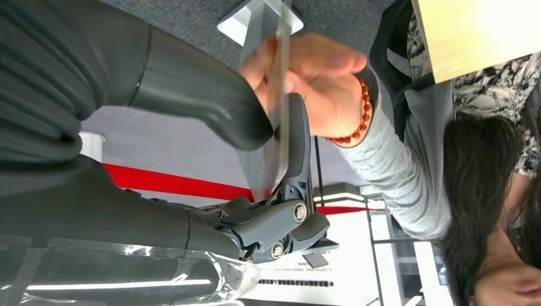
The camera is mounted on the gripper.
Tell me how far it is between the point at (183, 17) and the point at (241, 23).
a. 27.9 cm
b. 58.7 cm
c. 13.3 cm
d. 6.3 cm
a.
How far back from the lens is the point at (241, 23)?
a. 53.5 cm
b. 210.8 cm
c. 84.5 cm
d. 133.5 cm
d.
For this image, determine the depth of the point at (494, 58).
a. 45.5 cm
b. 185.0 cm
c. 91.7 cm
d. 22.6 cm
a.
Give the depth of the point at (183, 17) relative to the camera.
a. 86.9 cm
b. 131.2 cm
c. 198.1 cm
b.
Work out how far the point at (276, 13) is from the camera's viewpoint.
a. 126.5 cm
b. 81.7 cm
a.
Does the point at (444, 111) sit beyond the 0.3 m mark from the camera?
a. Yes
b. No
a.
